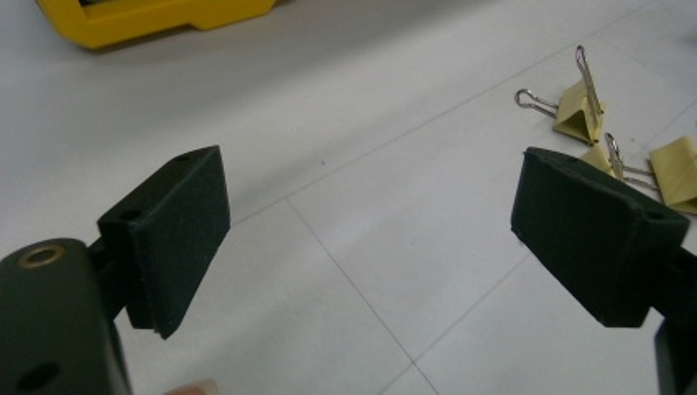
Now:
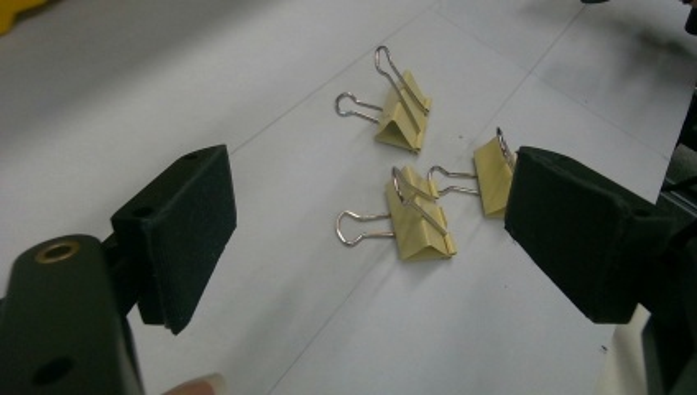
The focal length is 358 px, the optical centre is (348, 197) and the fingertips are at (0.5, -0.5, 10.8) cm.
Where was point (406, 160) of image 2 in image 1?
[583, 149]
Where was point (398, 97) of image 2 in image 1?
[585, 93]
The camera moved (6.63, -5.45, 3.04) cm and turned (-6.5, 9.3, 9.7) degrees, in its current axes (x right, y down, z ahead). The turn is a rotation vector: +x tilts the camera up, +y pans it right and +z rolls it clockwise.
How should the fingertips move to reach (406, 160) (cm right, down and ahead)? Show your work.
In image 1: (583, 149)
Lens distortion: small
With the camera's turn undone = (583, 149) rotated by (6.5, -9.3, -9.7) degrees = (499, 81)
Parallax in x = 499 - 406 = 93 px
Pixels from centre = 499 - 348 = 151 px
Depth = (focal length * move right - pixels from centre * move ahead) / parallax = (358 * 6.63 - 151 * 3.04) / 93 = (2373.54 - 459.04) / 93 = 1914.5 / 93 = 20.6 cm
Right of the camera = (x - centre x) * depth / focal length = (406 - 348) * 20.6 / 358 = 3.3 cm
Down from the camera = (y - centre y) * depth / focal length = (160 - 197) * 20.6 / 358 = -2.1 cm
Offset = (right, down, depth) - fingertips = (3.3, -2.1, 20.6) - (0.5, -0.5, 10.8) = (2.8, -1.6, 9.8) cm
Between the fingers? no
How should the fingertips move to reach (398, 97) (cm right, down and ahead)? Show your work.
In image 1: (585, 93)
Lens distortion: small
With the camera's turn undone = (585, 93) rotated by (6.5, -9.3, -9.7) degrees = (495, 26)
Parallax in x = 495 - 398 = 97 px
Pixels from centre = 495 - 348 = 147 px
Depth = (focal length * move right - pixels from centre * move ahead) / parallax = (358 * 6.63 - 147 * 3.04) / 97 = (2373.54 - 446.88) / 97 = 1926.66 / 97 = 19.9 cm
Right of the camera = (x - centre x) * depth / focal length = (398 - 348) * 19.9 / 358 = 2.8 cm
Down from the camera = (y - centre y) * depth / focal length = (97 - 197) * 19.9 / 358 = -5.6 cm
Offset = (right, down, depth) - fingertips = (2.8, -5.6, 19.9) - (0.5, -0.5, 10.8) = (2.3, -5.1, 9.1) cm
Between the fingers? no
